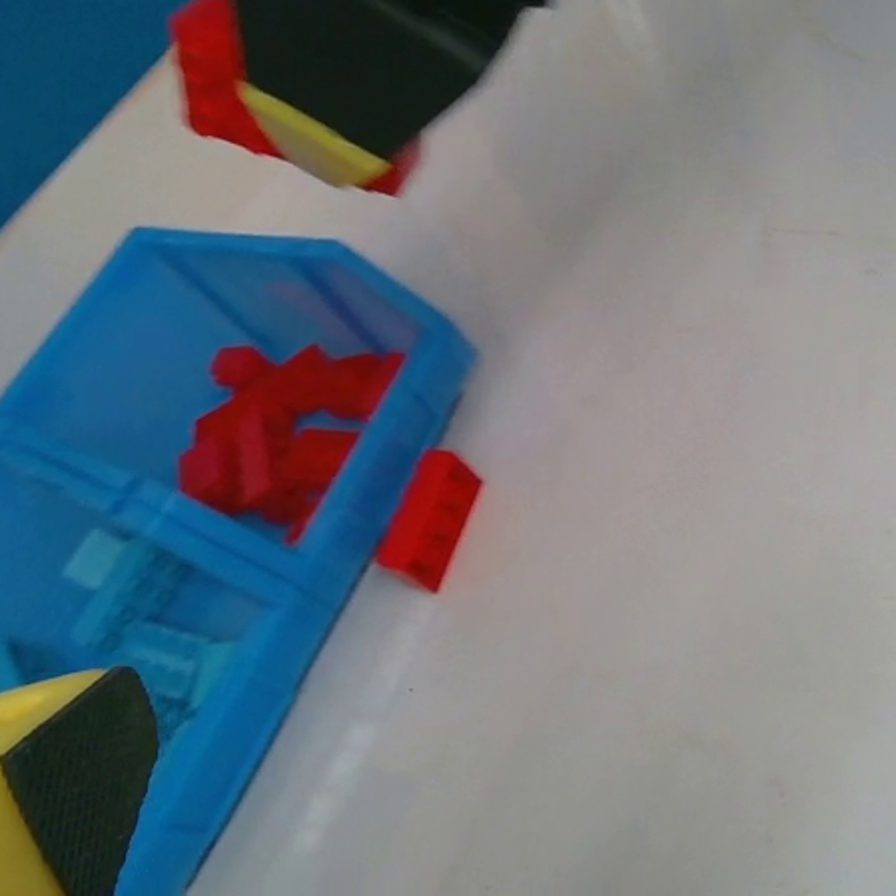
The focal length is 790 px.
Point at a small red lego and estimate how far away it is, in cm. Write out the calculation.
Pixel: (426, 527)
Edge pixels: (406, 575), (459, 459)
Span in pixels = sqrt((459 - 406)^2 + (575 - 459)^2) = 128 px
Real span: about 6.2 cm
Depth = focal length * real span / span in pixels = 790 * 6.2 / 128 = 38.3 cm
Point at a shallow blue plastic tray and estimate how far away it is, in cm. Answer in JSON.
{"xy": [52, 555], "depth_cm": 47.6}
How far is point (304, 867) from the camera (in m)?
0.34
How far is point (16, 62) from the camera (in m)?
0.54
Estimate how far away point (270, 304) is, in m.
0.47
